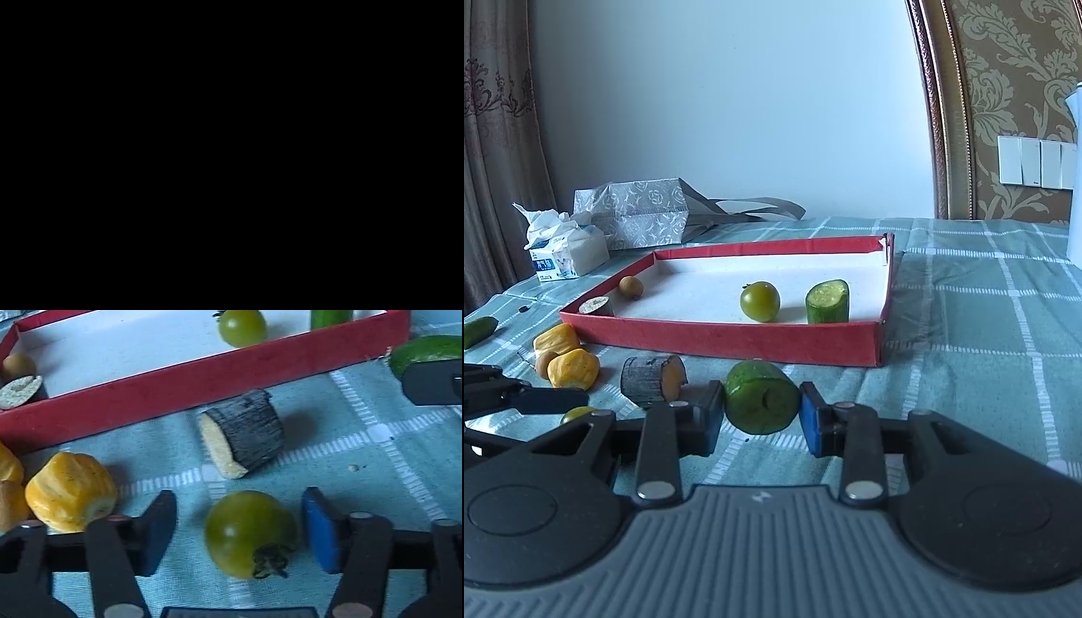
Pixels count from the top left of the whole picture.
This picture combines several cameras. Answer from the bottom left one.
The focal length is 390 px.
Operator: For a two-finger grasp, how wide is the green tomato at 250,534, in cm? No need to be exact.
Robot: 3 centimeters
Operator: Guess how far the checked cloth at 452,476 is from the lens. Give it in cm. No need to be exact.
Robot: 17 centimeters
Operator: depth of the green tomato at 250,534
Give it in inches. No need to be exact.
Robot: 5 inches
